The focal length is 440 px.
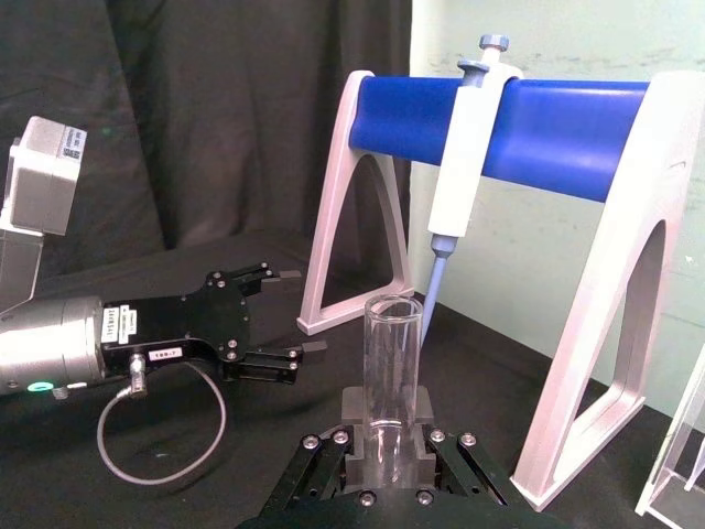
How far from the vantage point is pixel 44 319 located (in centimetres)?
26.9

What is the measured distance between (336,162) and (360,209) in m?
0.460

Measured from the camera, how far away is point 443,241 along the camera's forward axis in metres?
0.321

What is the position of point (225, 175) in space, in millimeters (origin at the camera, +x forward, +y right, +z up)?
(730, -214, 151)

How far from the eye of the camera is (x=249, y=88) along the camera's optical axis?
0.698 meters

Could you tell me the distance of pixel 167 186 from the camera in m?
0.678

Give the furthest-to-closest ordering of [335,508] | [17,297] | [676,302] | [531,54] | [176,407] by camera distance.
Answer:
1. [531,54]
2. [676,302]
3. [176,407]
4. [17,297]
5. [335,508]

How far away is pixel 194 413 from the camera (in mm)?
378

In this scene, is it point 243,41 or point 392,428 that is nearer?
point 392,428

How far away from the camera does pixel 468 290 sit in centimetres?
91.1

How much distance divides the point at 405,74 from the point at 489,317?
506 mm

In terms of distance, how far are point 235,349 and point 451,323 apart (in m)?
0.299

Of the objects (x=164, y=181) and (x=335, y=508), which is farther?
(x=164, y=181)

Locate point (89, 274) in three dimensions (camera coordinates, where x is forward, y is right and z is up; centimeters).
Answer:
(62.4, -38.0, -1.4)

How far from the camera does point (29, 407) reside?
15.15 inches

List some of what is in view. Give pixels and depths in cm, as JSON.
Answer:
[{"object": "tube", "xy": [391, 369], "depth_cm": 13.6}]

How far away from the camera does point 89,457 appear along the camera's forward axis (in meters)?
0.337

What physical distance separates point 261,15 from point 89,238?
1.397 feet
